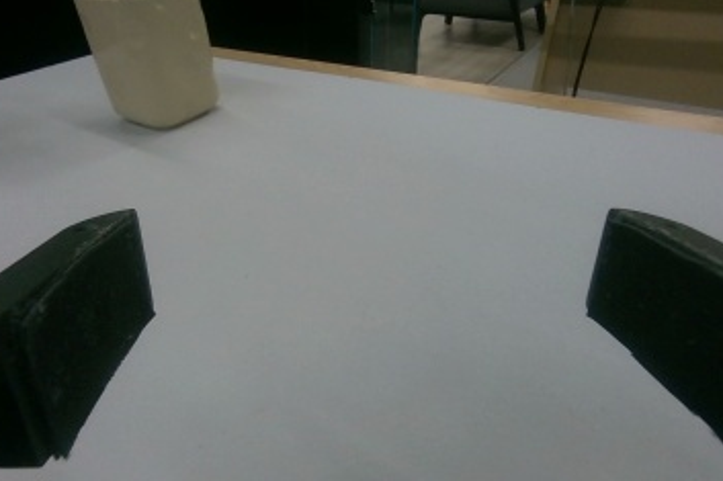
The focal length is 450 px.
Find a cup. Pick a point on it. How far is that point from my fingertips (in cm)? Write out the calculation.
Where the fingertips would meet: pixel (372, 261), depth ~ 11.2 cm
Cup: pixel (150, 54), depth ~ 35.9 cm
Ahead = object depth - fingertip depth = 35.9 - 11.2 = 24.7 cm
Right of the fingertips ~ -16.0 cm
Down from the fingertips ~ -15.3 cm
Total distance = sqrt(ahead**2 + right**2 + down**2) = sqrt(24.7**2 + (-16.0)**2 + (-15.3)**2) = 33.2 cm
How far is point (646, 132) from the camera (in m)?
0.348
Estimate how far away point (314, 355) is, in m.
0.192
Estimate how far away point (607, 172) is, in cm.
30.2
